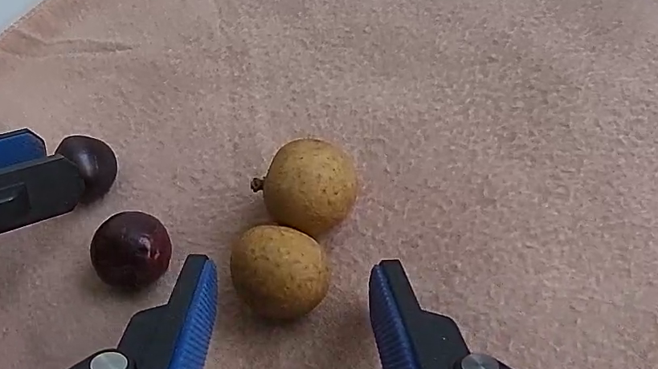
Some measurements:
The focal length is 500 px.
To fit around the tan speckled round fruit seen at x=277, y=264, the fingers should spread 1.0 in.
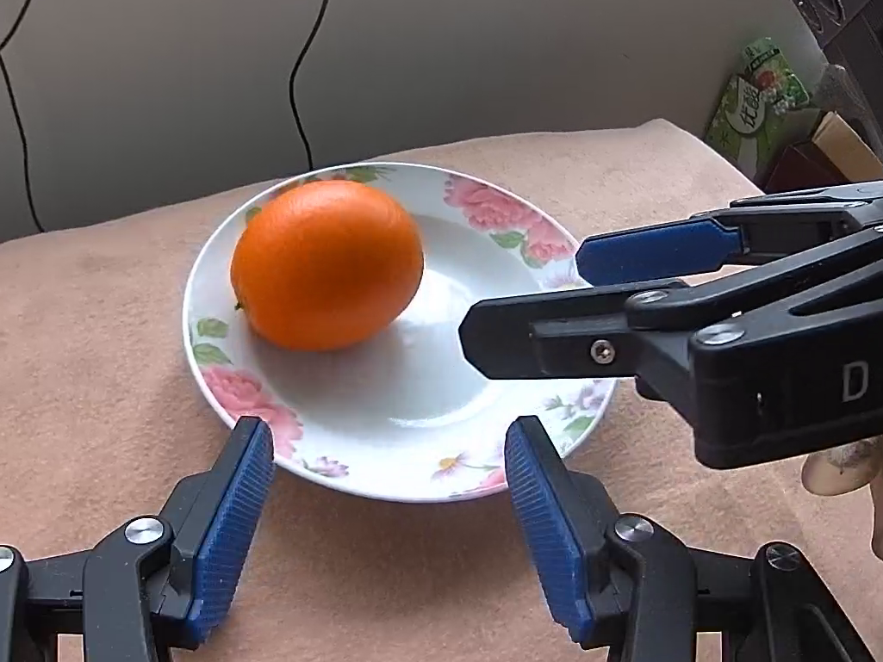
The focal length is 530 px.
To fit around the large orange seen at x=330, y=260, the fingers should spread 2.8 in.
